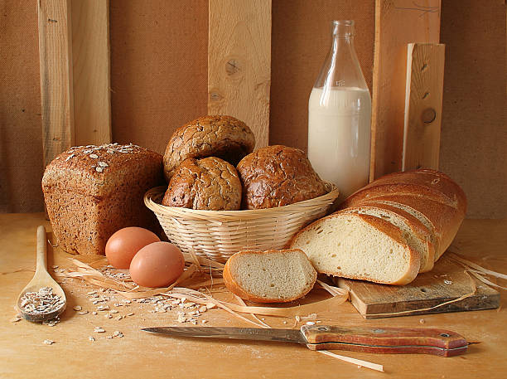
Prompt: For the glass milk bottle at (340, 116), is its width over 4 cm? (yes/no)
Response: yes

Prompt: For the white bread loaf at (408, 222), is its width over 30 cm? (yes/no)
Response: no

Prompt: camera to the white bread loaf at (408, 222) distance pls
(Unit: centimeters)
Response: 93.1

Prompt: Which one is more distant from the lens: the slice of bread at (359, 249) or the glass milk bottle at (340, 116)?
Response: glass milk bottle

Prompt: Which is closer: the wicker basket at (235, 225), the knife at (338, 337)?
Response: knife

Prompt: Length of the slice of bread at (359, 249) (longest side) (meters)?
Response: 0.137

